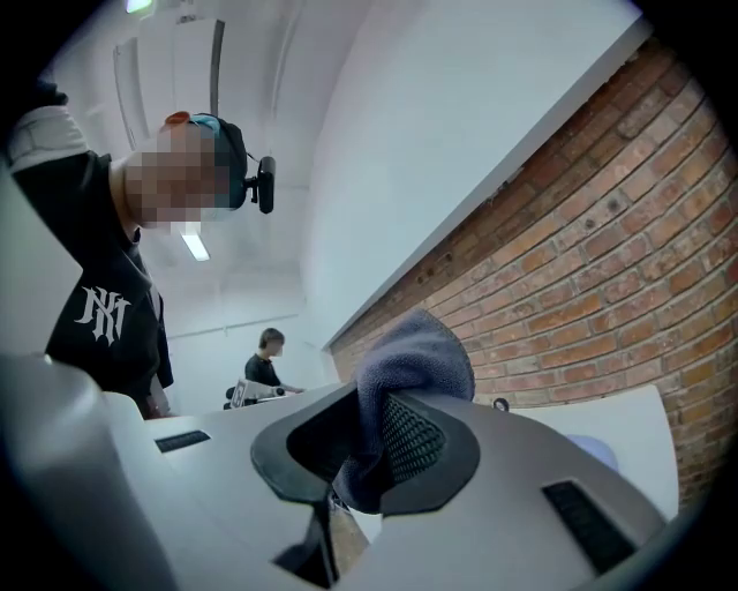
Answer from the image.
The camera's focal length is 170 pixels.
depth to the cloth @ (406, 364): 9.2 cm
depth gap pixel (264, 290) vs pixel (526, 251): 226.6 cm
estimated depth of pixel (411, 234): 62.2 cm
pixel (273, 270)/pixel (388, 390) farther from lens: pixel (273, 270)
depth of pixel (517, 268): 43.4 cm
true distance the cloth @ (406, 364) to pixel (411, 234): 60.9 cm
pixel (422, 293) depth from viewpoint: 81.4 cm
